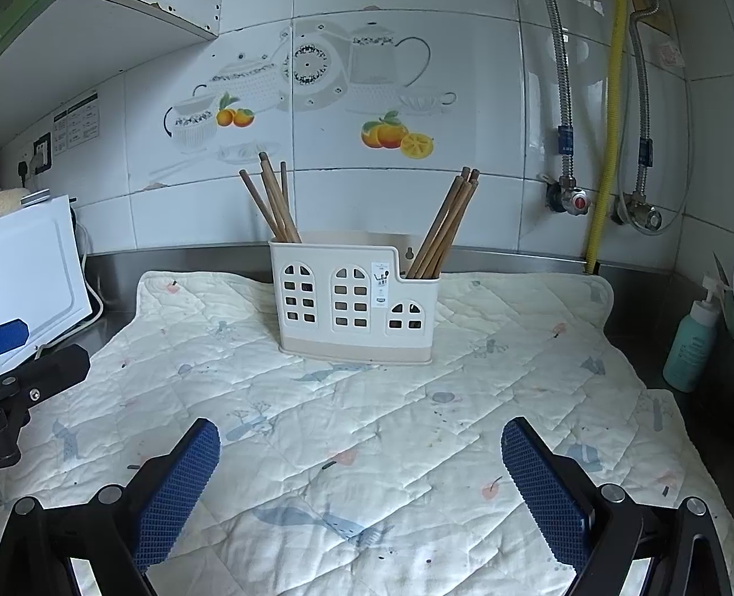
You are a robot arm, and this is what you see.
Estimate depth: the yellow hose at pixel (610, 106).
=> 338 millimetres.
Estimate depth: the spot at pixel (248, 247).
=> 511 millimetres.
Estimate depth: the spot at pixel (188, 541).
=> 180 millimetres.
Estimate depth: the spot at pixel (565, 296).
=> 460 millimetres.
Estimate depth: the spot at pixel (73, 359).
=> 118 millimetres.
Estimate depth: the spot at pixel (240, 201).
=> 507 millimetres.
